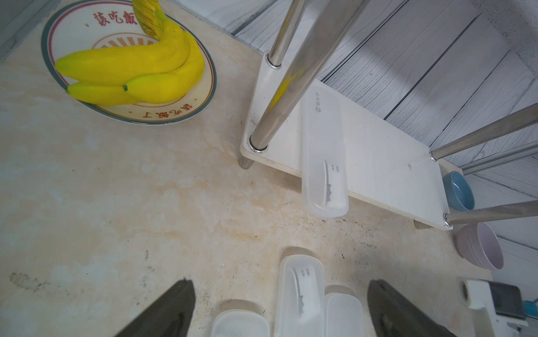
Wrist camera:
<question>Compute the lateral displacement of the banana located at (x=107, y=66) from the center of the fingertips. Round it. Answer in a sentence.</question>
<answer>Taken left-right from the claw, the banana located at (x=107, y=66) is located 18cm left.</answer>
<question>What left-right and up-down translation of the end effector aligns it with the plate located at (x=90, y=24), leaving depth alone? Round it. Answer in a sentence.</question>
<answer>Lining up the fingers on the plate means moving them 25cm left and 15cm up.</answer>
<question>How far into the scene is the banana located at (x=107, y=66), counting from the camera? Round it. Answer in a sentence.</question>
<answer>The banana located at (x=107, y=66) has a depth from the camera of 20cm.</answer>
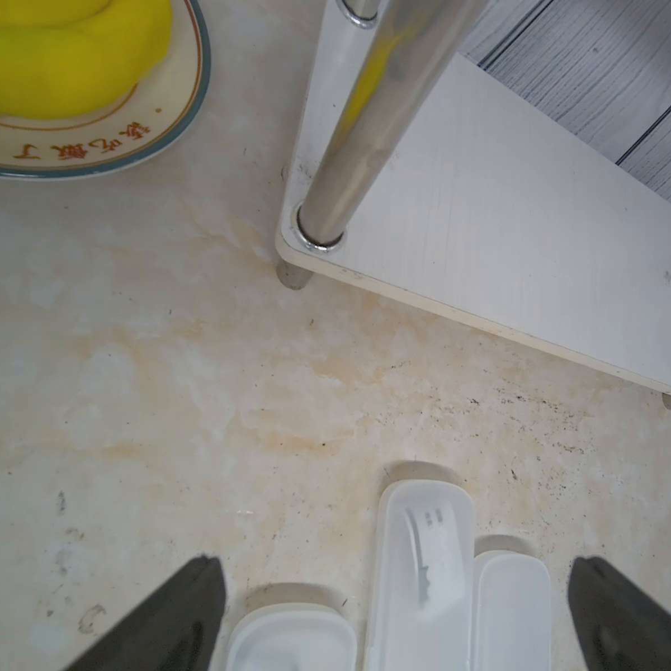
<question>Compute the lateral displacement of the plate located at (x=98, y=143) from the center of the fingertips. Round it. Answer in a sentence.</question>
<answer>Taken left-right from the claw, the plate is located 16cm left.</answer>
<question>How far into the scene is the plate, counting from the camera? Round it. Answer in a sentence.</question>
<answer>The plate has a depth from the camera of 21cm.</answer>
